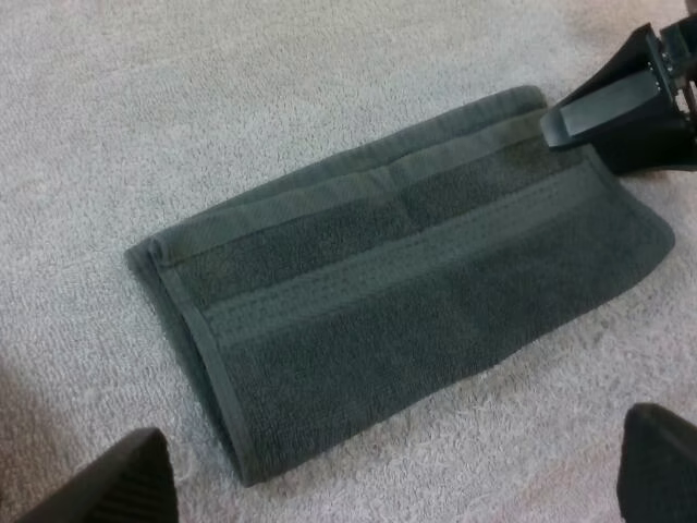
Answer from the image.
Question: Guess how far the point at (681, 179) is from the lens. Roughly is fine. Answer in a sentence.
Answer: The estimated depth of the point at (681, 179) from the camera is 46 centimetres.

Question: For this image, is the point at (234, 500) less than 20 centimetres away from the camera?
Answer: nope

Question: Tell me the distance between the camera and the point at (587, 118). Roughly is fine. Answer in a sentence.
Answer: In this image, the depth of the point at (587, 118) is roughly 38 centimetres.

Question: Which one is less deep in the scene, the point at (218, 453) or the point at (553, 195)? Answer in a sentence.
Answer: The point at (218, 453) and the point at (553, 195) differ in depth, and the closer of them is the point at (218, 453).

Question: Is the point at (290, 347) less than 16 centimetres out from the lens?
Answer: nope

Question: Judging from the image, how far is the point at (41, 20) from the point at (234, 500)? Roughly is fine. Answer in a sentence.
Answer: A string stretched from the point at (41, 20) to the point at (234, 500) would measure 28 centimetres.

